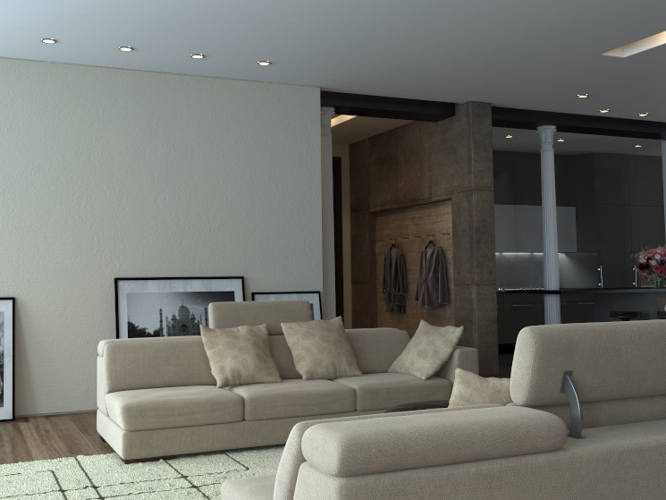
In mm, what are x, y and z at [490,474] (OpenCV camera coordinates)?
(438, 625, 2245)

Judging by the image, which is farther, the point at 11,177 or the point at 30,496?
the point at 11,177

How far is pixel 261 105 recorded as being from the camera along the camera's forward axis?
7519 millimetres

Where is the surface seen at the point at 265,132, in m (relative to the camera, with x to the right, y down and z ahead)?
(-0.65, -1.12, 7.52)

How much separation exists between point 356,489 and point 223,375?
335 cm

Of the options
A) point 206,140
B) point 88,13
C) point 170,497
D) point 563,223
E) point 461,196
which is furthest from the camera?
point 563,223

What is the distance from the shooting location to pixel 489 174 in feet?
28.3

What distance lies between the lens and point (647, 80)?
7786 millimetres

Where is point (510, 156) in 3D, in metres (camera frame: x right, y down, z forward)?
(2.69, -1.43, 12.09)

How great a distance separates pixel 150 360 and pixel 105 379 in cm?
32

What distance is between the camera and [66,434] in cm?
576

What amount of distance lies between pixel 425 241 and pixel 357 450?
759cm

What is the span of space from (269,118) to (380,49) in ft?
4.81

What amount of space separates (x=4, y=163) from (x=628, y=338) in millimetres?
5430

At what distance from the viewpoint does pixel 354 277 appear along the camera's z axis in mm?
11044

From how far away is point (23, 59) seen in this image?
21.7ft

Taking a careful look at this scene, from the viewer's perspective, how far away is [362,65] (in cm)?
704

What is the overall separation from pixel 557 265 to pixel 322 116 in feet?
11.2

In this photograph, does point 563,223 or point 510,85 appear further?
point 563,223

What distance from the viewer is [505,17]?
580cm

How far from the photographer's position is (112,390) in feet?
17.0

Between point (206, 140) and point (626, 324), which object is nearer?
point (626, 324)

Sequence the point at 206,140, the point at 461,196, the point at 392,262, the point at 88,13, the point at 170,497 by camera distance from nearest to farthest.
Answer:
the point at 170,497 → the point at 88,13 → the point at 206,140 → the point at 461,196 → the point at 392,262
